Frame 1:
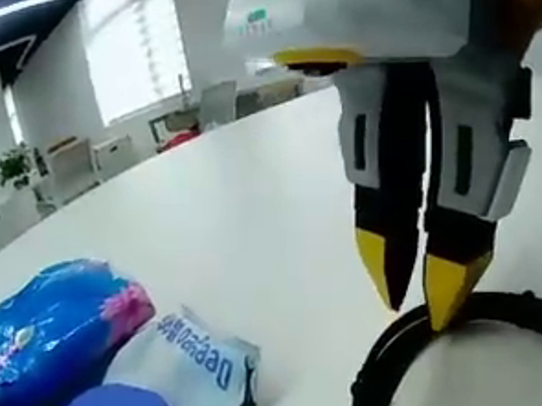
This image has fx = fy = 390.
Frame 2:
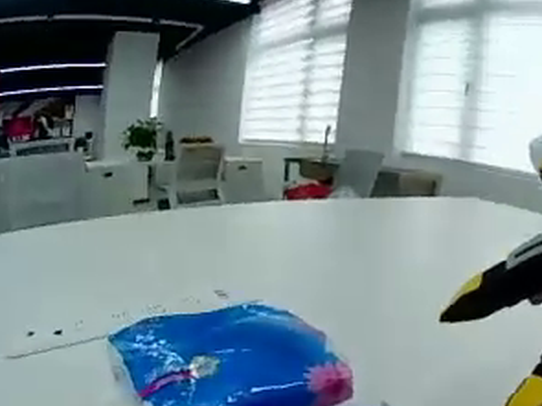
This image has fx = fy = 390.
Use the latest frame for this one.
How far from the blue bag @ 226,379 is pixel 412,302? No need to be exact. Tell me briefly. The distance is about 12 in.
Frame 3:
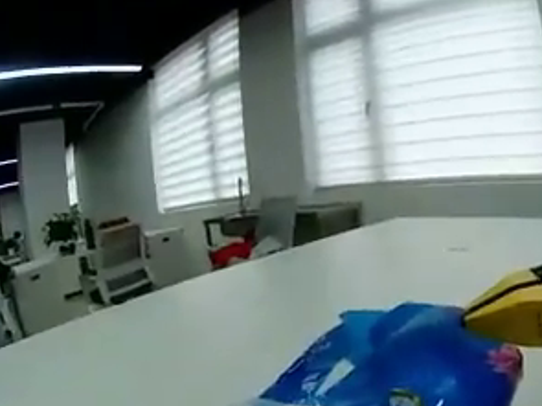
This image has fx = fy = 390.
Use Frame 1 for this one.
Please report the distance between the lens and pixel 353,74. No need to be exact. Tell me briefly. Depth: 6 in.
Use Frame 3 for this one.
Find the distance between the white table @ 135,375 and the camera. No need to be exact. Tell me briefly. Approximately 19 in.
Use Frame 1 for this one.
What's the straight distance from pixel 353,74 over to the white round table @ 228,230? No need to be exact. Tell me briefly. Just about 11 in.
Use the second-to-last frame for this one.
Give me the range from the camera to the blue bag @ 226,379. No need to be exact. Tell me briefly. Maybe 8 in.
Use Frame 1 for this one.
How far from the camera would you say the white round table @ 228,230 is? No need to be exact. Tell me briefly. Estimated at 16 in.
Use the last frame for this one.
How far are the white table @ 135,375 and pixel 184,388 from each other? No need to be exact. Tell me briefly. Approximately 4 in.
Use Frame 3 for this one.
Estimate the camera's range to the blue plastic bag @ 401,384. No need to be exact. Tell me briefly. It's roughly 5 in from the lens.
